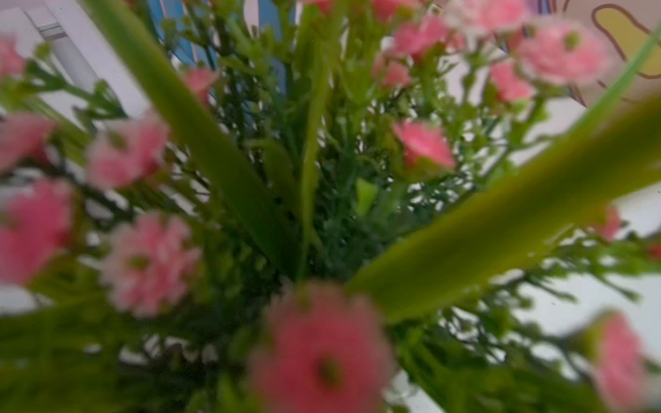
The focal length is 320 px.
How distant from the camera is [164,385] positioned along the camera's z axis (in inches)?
3.34

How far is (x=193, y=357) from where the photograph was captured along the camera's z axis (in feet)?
0.262

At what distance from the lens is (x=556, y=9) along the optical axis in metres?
0.345

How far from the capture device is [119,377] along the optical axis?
0.067 meters

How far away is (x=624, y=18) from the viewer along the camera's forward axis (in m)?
0.307

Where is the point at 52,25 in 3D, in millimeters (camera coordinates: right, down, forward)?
(-206, -126, 233)

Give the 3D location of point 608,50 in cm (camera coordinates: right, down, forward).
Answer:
(31.0, -16.3, 33.0)

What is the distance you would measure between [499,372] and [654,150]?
2.09 inches

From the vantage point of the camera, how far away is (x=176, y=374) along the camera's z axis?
8.6cm

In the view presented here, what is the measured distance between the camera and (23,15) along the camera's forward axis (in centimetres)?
23.1

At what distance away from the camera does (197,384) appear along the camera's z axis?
8.2cm

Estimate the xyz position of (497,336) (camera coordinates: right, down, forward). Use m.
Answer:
(0.039, 0.028, 0.073)

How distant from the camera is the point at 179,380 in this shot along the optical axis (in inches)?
3.31
